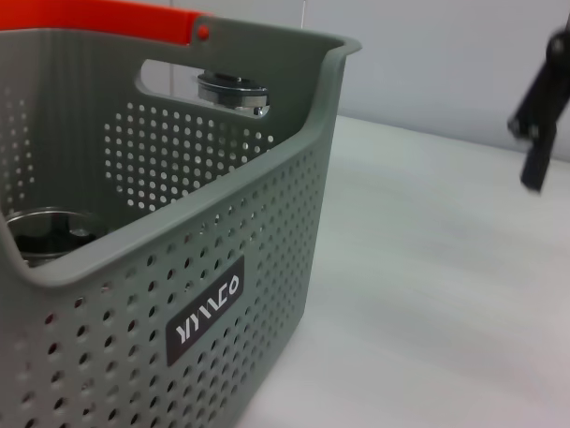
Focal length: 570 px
What's the range from the camera to the surface at (230, 90), in inches?
21.2 inches
depth from camera for the surface at (346, 198)
Measure in inches.
23.9 inches
please estimate depth for the surface at (204, 117)
Measure in inches.
16.3 inches
Has the surface at (436, 7) got more than 80 inches of space between it and the camera? (yes/no)
no
What's the distance to the surface at (283, 218) from the camera position, in inches?
11.4 inches
What is the depth value of the surface at (470, 192), in inches?
25.8 inches
At what distance from the camera does the surface at (113, 10) appear, in inches?
16.1 inches
Work out how far the surface at (346, 198) is from the surface at (230, 90). Measure in inches.
6.6 inches
